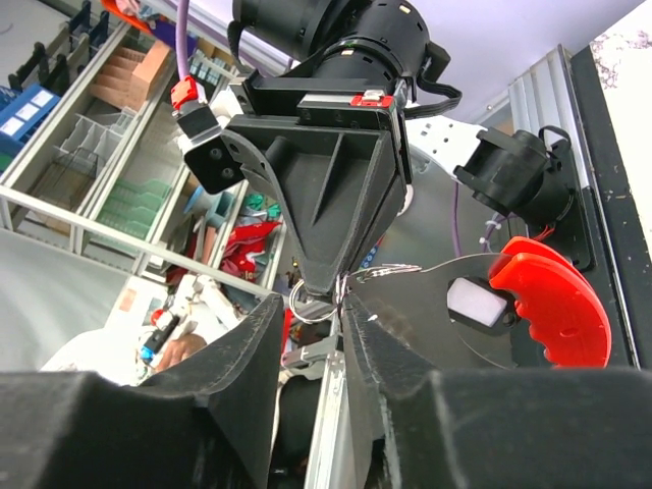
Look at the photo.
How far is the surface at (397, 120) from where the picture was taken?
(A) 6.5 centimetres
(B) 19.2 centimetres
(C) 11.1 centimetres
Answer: (B) 19.2 centimetres
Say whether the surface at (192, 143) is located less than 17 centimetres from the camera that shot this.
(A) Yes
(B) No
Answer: (B) No
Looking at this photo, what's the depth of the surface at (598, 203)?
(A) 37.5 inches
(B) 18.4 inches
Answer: (B) 18.4 inches
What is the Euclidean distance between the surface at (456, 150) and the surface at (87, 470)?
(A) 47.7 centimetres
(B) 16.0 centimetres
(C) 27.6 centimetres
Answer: (A) 47.7 centimetres
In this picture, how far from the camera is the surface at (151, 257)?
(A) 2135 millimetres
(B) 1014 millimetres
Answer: (A) 2135 millimetres
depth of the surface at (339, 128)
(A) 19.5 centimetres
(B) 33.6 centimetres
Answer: (A) 19.5 centimetres
